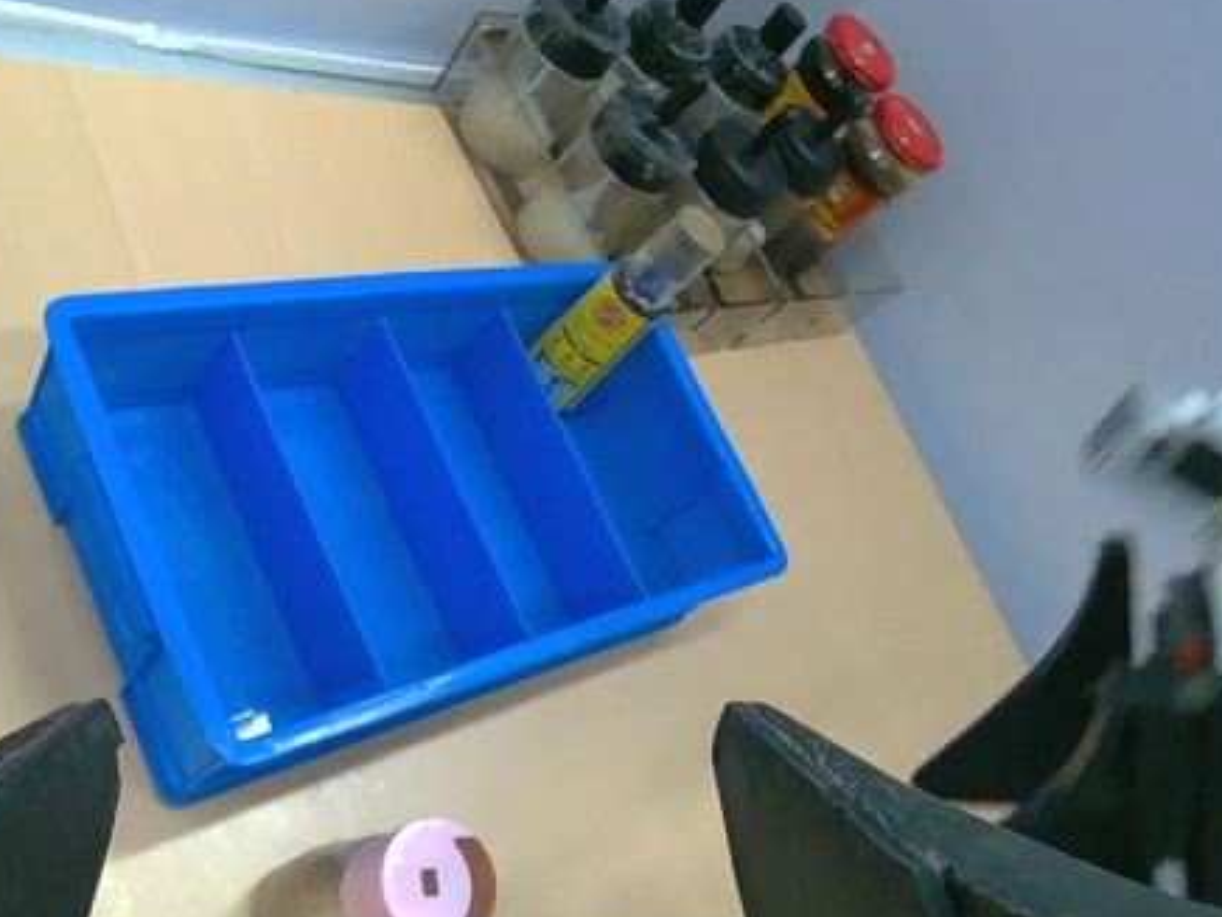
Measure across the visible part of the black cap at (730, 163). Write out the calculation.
Real size ≈ 5.8 cm
Edge pixels: (704, 134), (766, 203)
Apparent size = √((766 − 704)² + (203 − 134)²) = 93 px
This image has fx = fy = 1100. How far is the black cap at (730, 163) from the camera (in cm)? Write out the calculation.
Distance = focal length × real size ÷ apparent size = 1100 × 5.8 ÷ 93 = 68.6 cm
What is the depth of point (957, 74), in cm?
81.6
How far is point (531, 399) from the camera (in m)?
0.587
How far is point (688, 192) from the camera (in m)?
0.692
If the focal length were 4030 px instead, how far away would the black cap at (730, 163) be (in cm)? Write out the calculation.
Distance = focal length × real size ÷ apparent size = 4030 × 5.8 ÷ 93 = 251.3 cm
